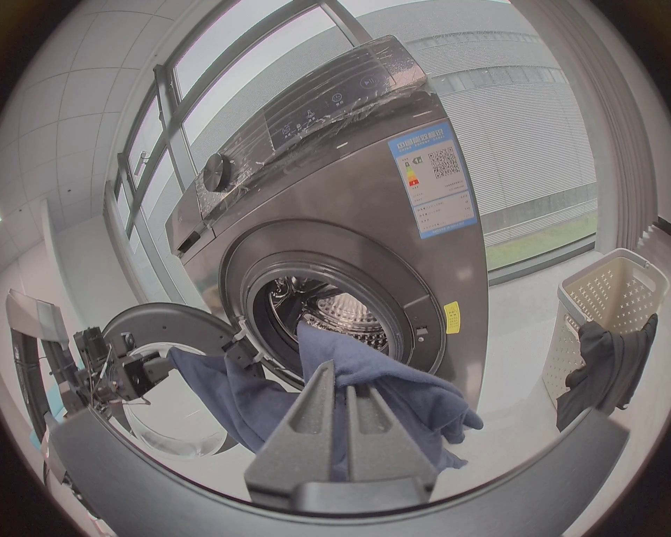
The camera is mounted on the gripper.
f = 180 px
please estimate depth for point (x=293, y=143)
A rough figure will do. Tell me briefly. About 0.18 metres.
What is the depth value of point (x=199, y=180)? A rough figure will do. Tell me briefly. I'd say 0.26 metres.
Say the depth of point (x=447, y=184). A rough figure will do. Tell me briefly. Maybe 0.16 metres.
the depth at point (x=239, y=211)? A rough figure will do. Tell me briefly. Roughly 0.25 metres from the viewpoint.
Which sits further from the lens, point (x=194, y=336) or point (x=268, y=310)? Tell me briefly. That's point (x=268, y=310).
